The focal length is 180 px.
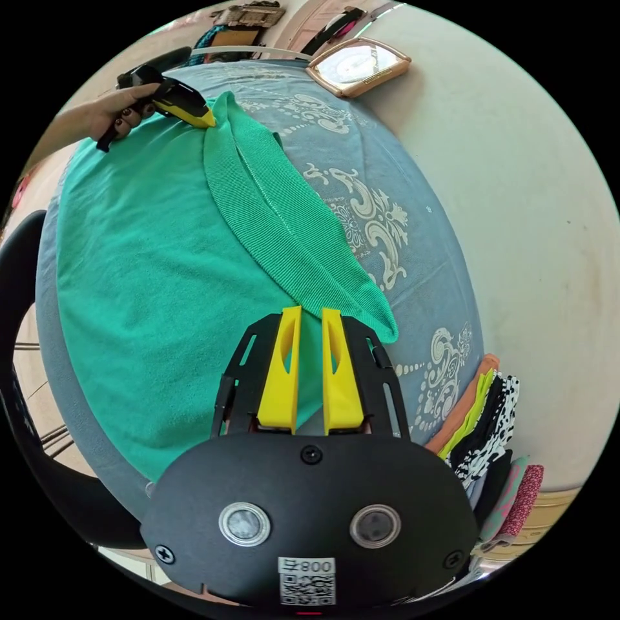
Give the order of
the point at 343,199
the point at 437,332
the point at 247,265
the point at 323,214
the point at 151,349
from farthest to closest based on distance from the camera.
the point at 437,332 → the point at 343,199 → the point at 323,214 → the point at 247,265 → the point at 151,349

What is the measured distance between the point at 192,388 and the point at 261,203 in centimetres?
30.9

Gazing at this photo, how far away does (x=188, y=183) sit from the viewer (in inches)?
8.59

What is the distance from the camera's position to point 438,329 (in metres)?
0.47

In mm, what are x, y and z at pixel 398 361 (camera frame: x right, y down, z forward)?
(200, 107, 387)

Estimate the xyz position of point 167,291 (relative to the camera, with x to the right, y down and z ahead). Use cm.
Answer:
(-19.1, -3.1, 19.3)

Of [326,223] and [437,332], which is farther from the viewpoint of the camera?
[437,332]

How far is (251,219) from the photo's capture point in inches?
10.45

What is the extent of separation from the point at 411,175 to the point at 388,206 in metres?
0.34

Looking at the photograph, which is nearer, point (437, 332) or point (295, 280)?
point (295, 280)

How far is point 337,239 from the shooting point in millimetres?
312

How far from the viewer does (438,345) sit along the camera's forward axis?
0.47 meters

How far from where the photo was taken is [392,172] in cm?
49.3

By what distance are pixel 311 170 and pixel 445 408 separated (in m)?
0.82

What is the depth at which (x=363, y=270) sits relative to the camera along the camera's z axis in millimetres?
331

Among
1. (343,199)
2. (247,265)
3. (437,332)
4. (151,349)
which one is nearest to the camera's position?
(151,349)

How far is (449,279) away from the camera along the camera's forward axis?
536mm

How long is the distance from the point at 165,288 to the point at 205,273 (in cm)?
6.0

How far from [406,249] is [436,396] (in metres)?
0.45

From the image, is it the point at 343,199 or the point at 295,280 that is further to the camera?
the point at 343,199

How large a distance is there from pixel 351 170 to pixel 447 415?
2.790 feet

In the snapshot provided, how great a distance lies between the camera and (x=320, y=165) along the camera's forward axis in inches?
14.57

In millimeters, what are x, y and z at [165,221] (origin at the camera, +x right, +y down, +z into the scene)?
(-223, -142, 197)
